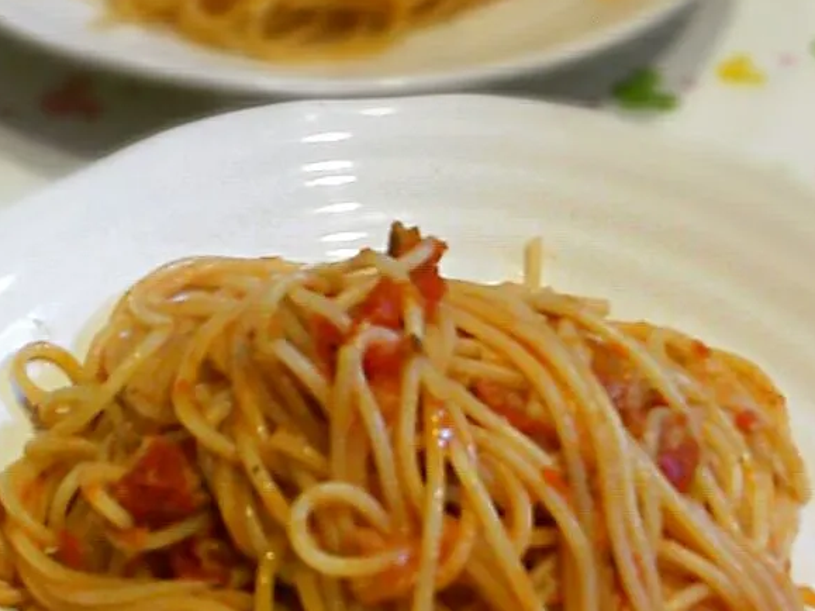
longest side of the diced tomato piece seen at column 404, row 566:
2.3 centimeters
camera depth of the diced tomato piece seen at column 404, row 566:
41.4 centimeters
